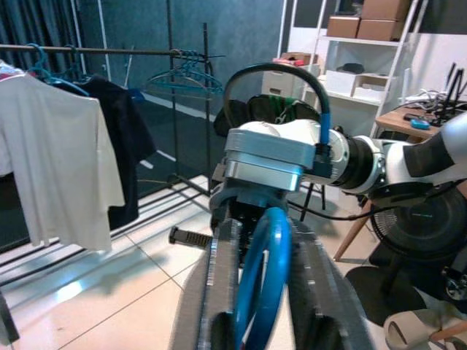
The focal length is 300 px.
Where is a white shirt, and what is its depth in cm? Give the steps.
Position in the image: (59, 168)
Opposite edges: (15, 176), (111, 148)
Span in the image = √((111 − 15)² + (176 − 148)²) = 100 px
Actual span ≈ 36.0 cm
Depth = focal length × actual span / span in the image = 300 × 36.0 / 100 = 108.0 cm
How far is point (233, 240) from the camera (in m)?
0.087
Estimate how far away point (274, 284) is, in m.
0.076
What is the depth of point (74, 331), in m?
1.019
